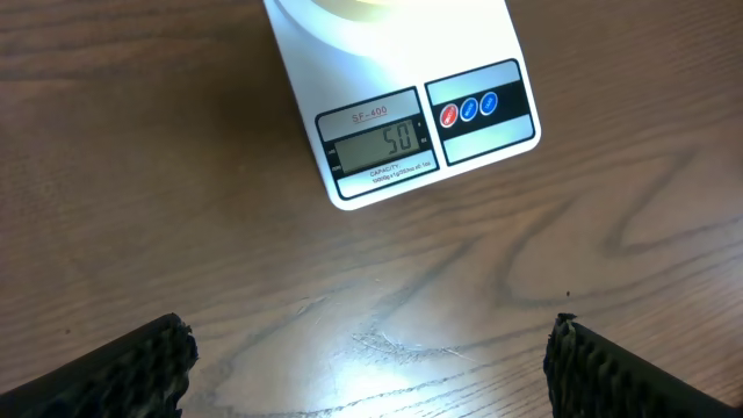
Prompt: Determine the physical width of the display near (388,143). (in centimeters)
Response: 2.0 cm

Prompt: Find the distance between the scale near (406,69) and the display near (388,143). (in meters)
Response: 0.048 m

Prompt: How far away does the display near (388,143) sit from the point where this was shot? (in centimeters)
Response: 23.8 cm

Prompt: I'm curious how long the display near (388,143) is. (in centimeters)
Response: 5.1 cm

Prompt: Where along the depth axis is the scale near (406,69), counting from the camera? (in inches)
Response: 9.3 in

